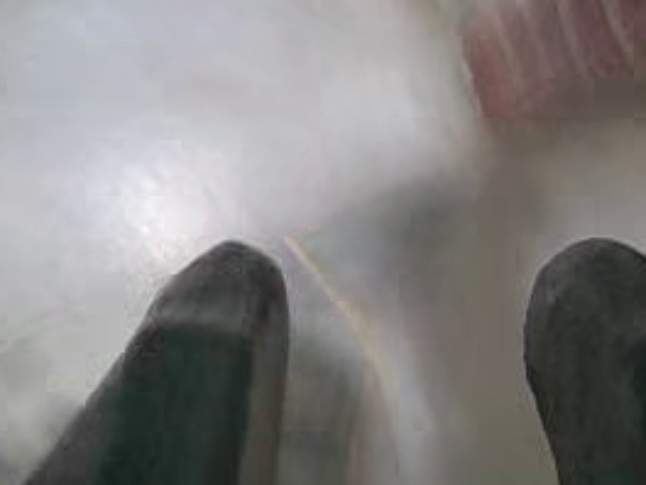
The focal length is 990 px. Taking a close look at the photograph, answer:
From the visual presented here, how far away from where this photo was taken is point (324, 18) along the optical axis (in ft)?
2.04

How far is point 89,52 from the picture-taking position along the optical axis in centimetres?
61.4

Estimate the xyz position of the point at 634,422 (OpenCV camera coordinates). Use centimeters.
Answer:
(2.2, 1.3, 7.2)

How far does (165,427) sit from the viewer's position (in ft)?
0.22

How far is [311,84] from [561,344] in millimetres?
539

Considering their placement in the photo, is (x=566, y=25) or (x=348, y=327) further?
(x=348, y=327)

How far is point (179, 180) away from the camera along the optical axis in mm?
619

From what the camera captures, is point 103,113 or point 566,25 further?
point 103,113

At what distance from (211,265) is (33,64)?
549 mm

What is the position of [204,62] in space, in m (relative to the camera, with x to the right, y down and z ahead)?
(-0.075, -0.112, 0.619)

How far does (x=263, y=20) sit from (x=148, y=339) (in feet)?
1.84

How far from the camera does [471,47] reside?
0.62 m

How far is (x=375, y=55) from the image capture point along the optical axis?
0.62 metres

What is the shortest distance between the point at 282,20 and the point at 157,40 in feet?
0.26

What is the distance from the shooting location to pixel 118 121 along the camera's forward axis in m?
0.62

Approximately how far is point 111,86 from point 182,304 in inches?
21.72

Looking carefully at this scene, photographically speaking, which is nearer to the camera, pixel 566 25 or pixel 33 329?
pixel 566 25

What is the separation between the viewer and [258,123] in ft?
2.04

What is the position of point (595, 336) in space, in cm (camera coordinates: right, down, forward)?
(2.3, 0.8, 8.5)

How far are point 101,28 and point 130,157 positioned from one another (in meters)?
0.08

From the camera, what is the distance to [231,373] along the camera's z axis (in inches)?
2.83
